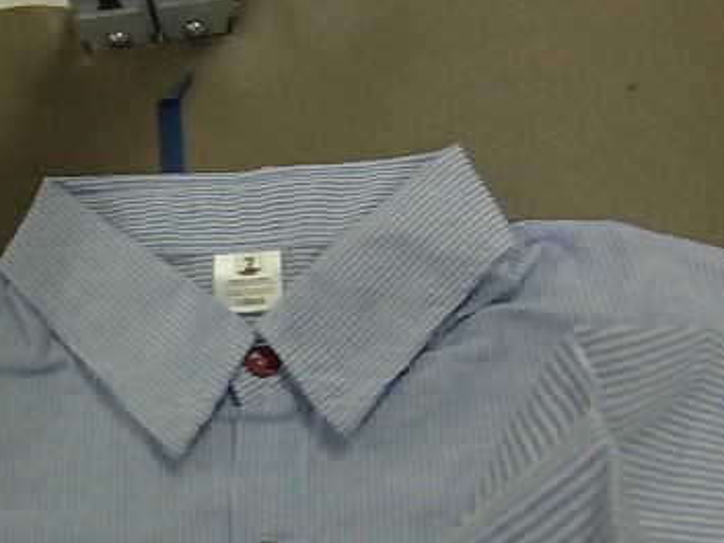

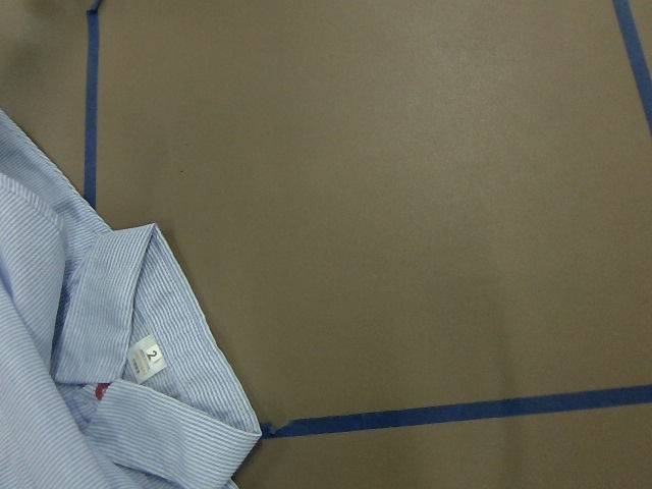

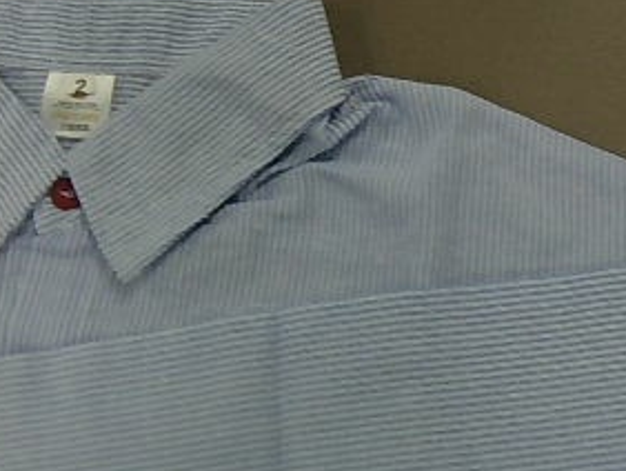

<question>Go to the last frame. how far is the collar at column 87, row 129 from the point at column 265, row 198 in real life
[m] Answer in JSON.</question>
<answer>{"value_m": 0.071}</answer>
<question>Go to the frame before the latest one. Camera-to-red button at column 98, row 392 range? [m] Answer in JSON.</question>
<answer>{"value_m": 0.315}</answer>
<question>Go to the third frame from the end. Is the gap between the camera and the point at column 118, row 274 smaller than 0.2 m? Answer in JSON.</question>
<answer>{"value": false}</answer>
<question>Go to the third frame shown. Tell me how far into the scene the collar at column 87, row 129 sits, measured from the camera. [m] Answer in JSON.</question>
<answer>{"value_m": 0.381}</answer>
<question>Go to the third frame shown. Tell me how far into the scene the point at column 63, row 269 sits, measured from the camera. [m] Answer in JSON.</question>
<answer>{"value_m": 0.369}</answer>
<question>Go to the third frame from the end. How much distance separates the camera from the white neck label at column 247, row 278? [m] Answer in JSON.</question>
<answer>{"value_m": 0.354}</answer>
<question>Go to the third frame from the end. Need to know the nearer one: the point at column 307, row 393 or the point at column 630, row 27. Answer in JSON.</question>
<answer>{"value": "point at column 307, row 393"}</answer>
